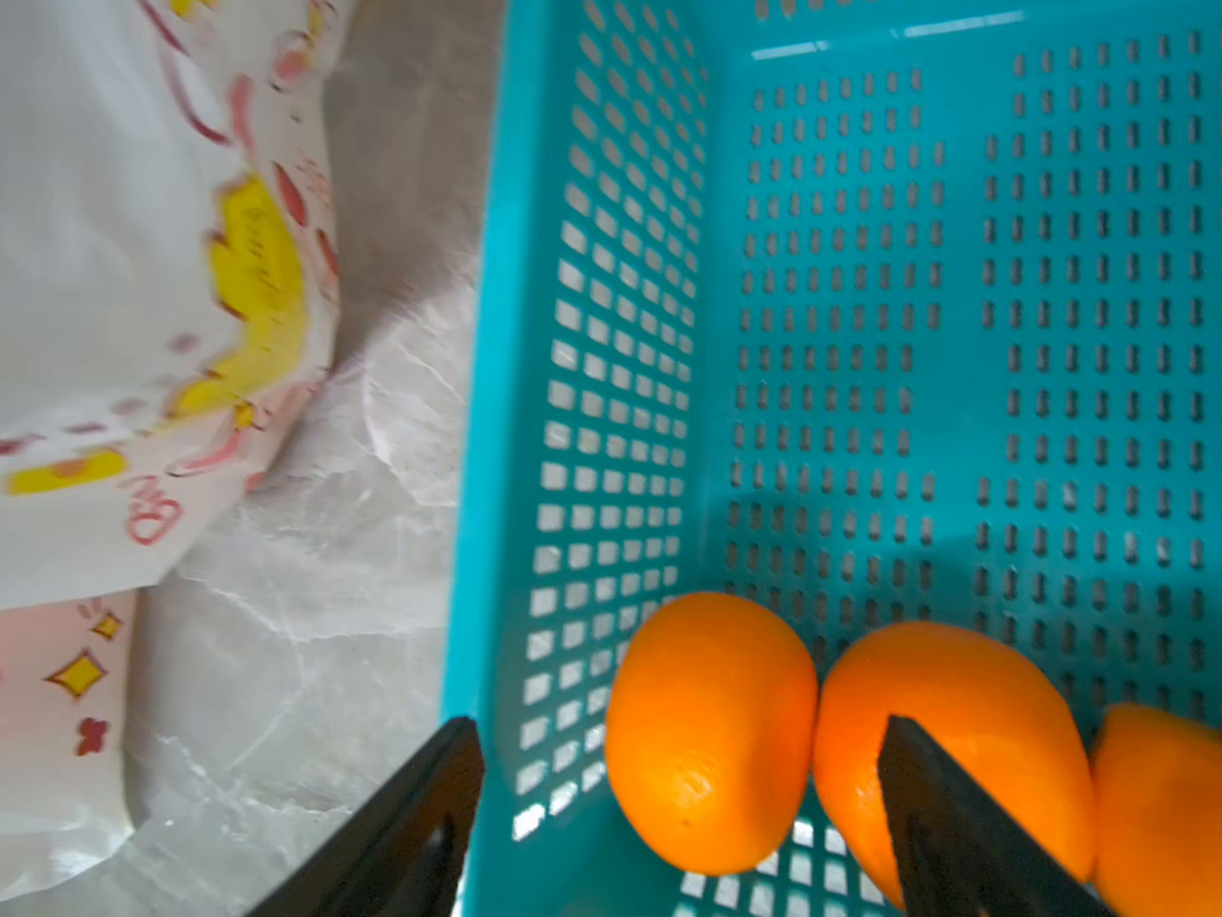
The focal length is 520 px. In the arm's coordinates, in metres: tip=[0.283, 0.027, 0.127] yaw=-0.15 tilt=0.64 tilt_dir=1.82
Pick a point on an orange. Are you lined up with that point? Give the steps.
Orange: at (713, 688)
Going straight down, the gripper lands at: (727, 678)
Error right in the picture ≈ -0.004 m
Error up in the picture ≈ -0.002 m
Picture right, in the arm's axes = (cos(yaw), sin(yaw)) = (cos(-0.15), sin(-0.15)) = (0.989, -0.149)
Picture up, in the arm's axes = (-sin(yaw), cos(yaw)) = (0.149, 0.989)
Move = error right * picture right + error up * picture up = -0.004 * (0.989, -0.149) + (-0.002) * (0.149, 0.989) = (-0.004, -0.001) m
New position = tip + move = (0.283, 0.027) + (-0.004, -0.001) = (0.279, 0.026) m
Length of the move = sqrt((-0.004)^2 + (-0.001)^2) = 0.004 m
Lined up (within 0.02 m)? 0.004 < 0.02, so yes
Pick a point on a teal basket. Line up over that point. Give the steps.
Teal basket: at (952, 325)
Going straight down, the gripper lands at: (727, 678)
Error right in the picture ≈ 0.073 m
Error up in the picture ≈ 0.107 m
Picture right, in the arm's axes = (cos(yaw), sin(yaw)) = (cos(-0.15), sin(-0.15)) = (0.989, -0.149)
Picture up, in the arm's axes = (-sin(yaw), cos(yaw)) = (0.149, 0.989)
Move = error right * picture right + error up * picture up = 0.073 * (0.989, -0.149) + 0.107 * (0.149, 0.989) = (0.088, 0.095) m
New position = tip + move = (0.283, 0.027) + (0.088, 0.095) = (0.371, 0.122) m
Length of the move = sqrt(0.088^2 + 0.095^2) = 0.129 m
Lined up already (within 0.02 m)? 0.129 >= 0.02, so no
